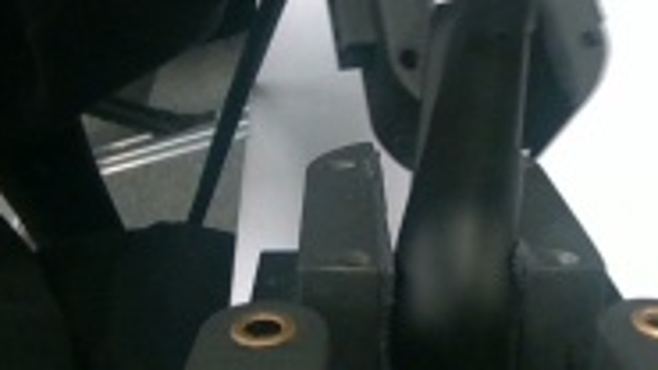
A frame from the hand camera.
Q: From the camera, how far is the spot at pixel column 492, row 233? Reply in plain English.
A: Close to 80 millimeters.
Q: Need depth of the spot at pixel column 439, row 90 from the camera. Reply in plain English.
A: I'd say 99 millimeters.
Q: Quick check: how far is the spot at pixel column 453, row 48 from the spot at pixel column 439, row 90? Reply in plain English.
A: Around 23 millimeters, point to point.
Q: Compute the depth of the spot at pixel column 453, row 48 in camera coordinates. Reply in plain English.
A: About 120 millimeters.
